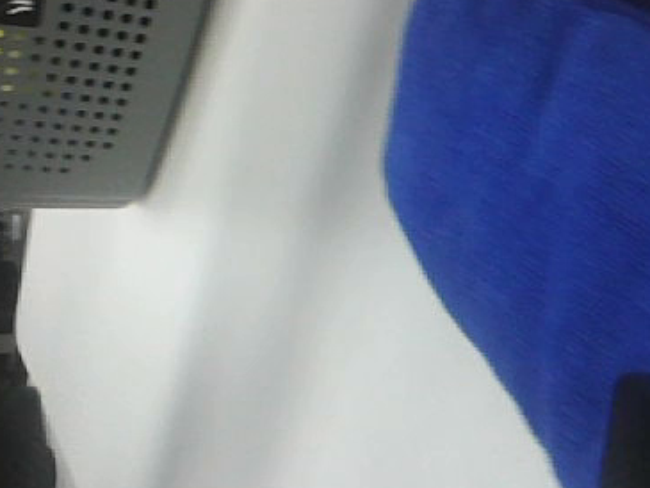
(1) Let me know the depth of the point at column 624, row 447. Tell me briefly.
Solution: I'd say 0.115m.
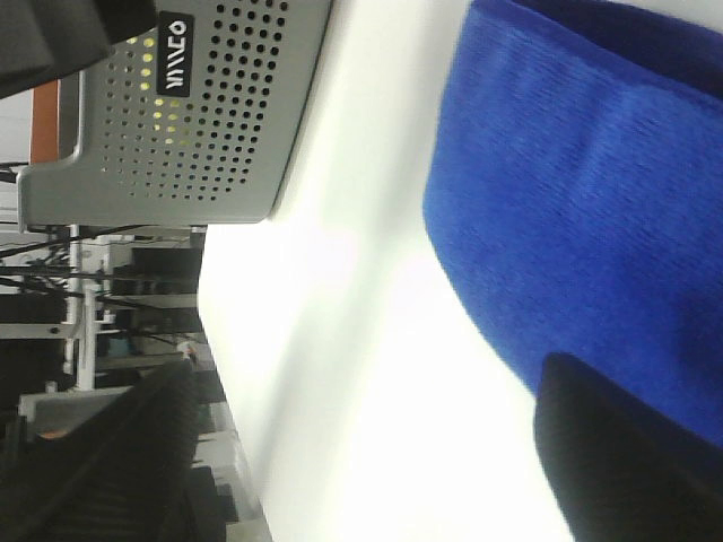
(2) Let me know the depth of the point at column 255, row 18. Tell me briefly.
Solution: I'd say 0.332m.
